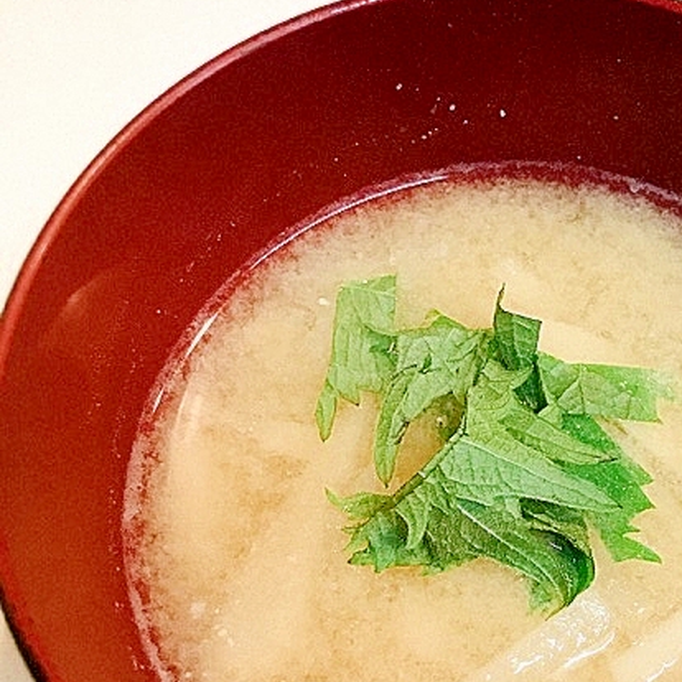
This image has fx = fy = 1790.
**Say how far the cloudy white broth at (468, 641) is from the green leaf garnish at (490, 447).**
2.2 centimetres

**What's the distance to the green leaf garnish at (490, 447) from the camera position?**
19.7 centimetres

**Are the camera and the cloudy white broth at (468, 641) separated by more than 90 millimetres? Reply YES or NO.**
YES

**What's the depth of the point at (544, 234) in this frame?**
22.5 centimetres

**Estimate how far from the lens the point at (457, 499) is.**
19.7 centimetres

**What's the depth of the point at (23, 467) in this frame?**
18.8 centimetres

